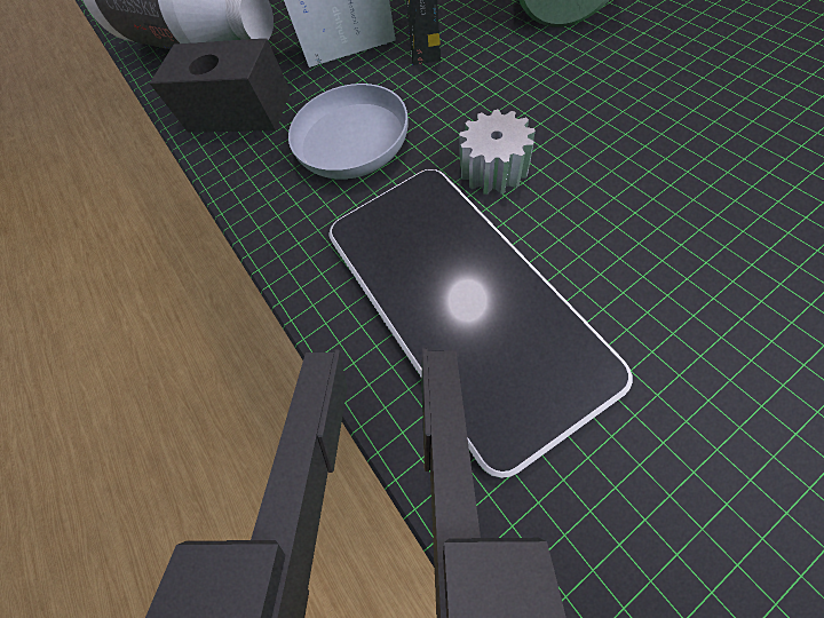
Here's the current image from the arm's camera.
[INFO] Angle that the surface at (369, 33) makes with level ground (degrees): 90 degrees
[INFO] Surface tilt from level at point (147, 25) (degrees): 88 degrees
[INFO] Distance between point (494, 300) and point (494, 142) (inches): 3 inches
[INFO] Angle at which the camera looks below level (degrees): 64 degrees
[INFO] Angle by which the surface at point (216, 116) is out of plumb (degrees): 0 degrees
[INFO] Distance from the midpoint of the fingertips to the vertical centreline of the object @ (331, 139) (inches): 6 inches
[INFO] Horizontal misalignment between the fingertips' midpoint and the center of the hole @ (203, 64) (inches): 9 inches
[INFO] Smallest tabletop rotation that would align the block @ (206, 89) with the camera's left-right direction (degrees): 8 degrees
